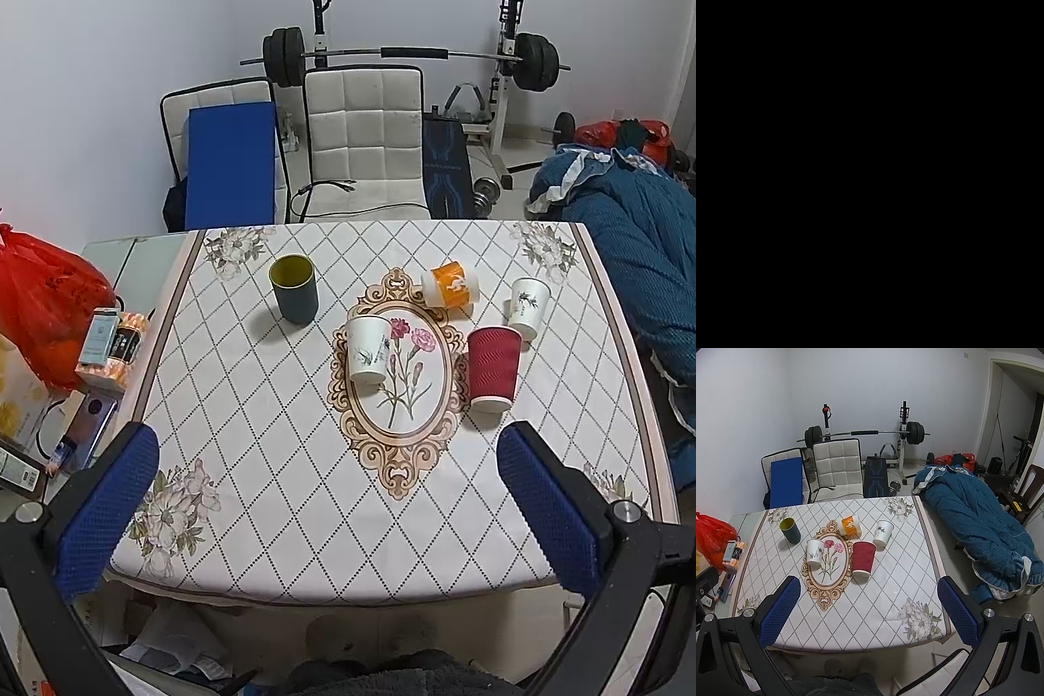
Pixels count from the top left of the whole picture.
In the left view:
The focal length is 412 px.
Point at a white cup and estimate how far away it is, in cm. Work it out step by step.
Position in the image: (368, 349)
Opposite edges: (347, 353), (389, 353)
Apparent size = 389 - 347 = 42 px
Actual size ~ 6.2 cm
Distance from the camera = focal length * actual size / apparent size = 412 * 6.2 / 42 = 60.8 cm
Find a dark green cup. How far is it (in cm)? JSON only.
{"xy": [295, 289], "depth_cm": 62.4}
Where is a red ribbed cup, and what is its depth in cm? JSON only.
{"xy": [492, 368], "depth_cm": 54.8}
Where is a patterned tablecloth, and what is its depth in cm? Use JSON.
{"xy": [258, 452], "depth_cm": 57.0}
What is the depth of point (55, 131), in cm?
74.3
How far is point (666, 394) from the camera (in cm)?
109.6
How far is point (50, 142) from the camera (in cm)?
73.3
